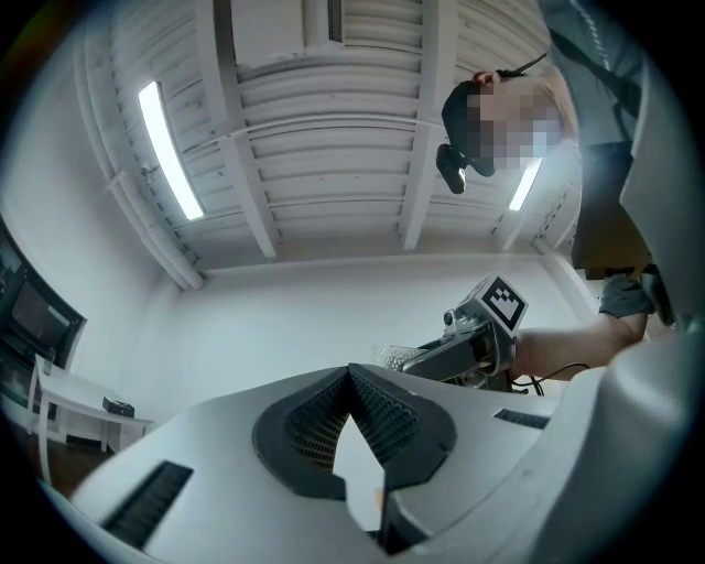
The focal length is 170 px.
For the surface at (331, 153) versus the surface at (372, 224), closer to the camera is the surface at (331, 153).
For the surface at (437, 301) versus the surface at (243, 378), closer to the camera is the surface at (243, 378).
The depth of the surface at (353, 329) is 1.46 m.
The estimated depth of the surface at (202, 349) from the camera is 1.29 m.
Seen from the camera, the surface at (315, 354) lies at a depth of 1.33 m.
The 3D distance between the surface at (315, 354) and the surface at (437, 301) comes to 1.29 m.
